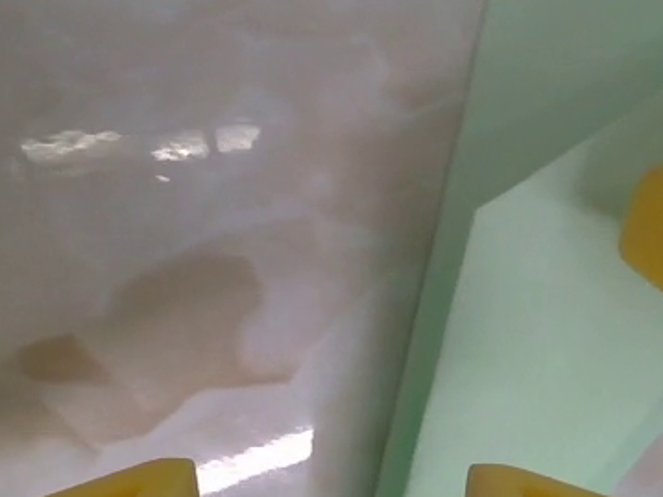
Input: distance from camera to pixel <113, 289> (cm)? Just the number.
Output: 11.2
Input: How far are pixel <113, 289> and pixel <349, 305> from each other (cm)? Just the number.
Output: 4.4
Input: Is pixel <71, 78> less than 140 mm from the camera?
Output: Yes.
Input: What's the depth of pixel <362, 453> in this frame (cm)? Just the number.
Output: 14.2
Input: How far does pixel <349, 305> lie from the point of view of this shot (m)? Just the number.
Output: 0.134
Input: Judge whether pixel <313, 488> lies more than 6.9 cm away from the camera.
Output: Yes.
